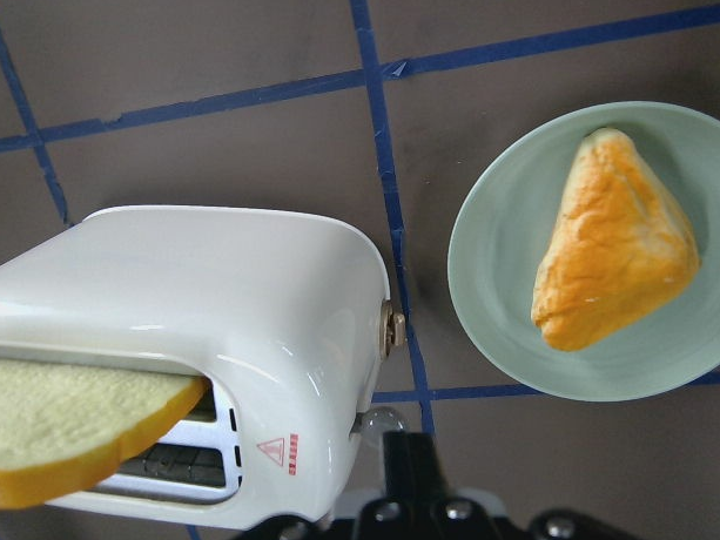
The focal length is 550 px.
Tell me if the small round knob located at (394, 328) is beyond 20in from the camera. no
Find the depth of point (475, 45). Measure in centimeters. 32cm
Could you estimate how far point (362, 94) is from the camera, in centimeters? 34cm
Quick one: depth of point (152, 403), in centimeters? 23cm
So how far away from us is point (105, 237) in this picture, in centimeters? 34cm
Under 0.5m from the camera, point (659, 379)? yes
